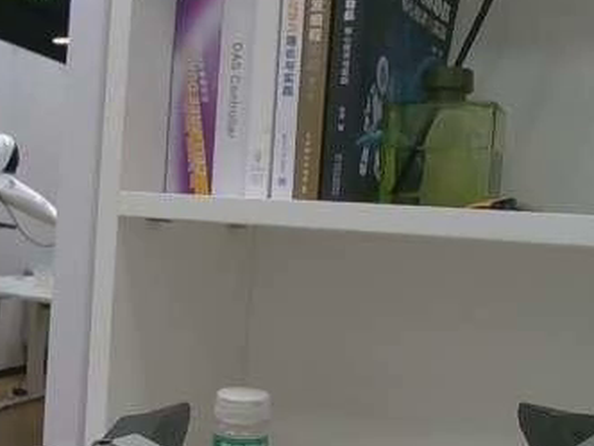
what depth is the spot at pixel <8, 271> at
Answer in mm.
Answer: 4523
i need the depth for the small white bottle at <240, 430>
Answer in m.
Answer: 0.502
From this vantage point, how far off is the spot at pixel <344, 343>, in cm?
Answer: 70.1
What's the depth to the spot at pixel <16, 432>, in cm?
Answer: 345.9
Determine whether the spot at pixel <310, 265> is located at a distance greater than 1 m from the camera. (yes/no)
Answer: no
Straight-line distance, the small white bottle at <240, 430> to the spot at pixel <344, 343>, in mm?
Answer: 219
